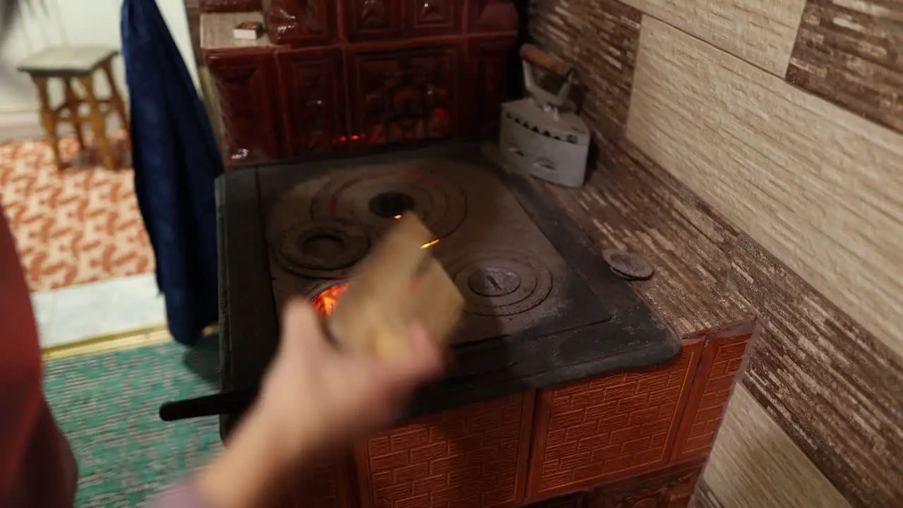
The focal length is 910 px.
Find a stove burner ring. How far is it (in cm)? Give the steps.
Pixel: (393, 199)
Endpoints: (315, 195), (467, 202)
Size in pixels = √((467 − 315)² + (202 − 195)²) = 152 px
Real size ≈ 24.3 cm
Depth = focal length × real size / size in pixels = 910 × 24.3 / 152 = 145.5 cm
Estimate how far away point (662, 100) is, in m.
1.320
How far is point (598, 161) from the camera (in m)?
1.519
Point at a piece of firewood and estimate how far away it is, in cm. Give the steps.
Pixel: (396, 295)
Endpoints: (353, 351), (431, 233)
Size in pixels = √((431 − 353)² + (351 − 233)²) = 141 px
Real size ≈ 16.3 cm
Depth = focal length × real size / size in pixels = 910 × 16.3 / 141 = 105.2 cm
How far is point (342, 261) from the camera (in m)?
1.278
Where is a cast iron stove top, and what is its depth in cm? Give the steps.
Pixel: (474, 242)
Endpoints: (218, 235), (676, 340)
Size in pixels = √((676 − 218)² + (340 − 235)²) = 470 px
Real size ≈ 66.3 cm
Depth = focal length × real size / size in pixels = 910 × 66.3 / 470 = 128.4 cm
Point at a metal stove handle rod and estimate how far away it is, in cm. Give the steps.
Pixel: (208, 405)
Endpoints: (160, 413), (255, 396)
Size in pixels = √((255 − 160)² + (413 − 396)²) = 97 px
Real size ≈ 11.1 cm
Depth = focal length × real size / size in pixels = 910 × 11.1 / 97 = 104.1 cm
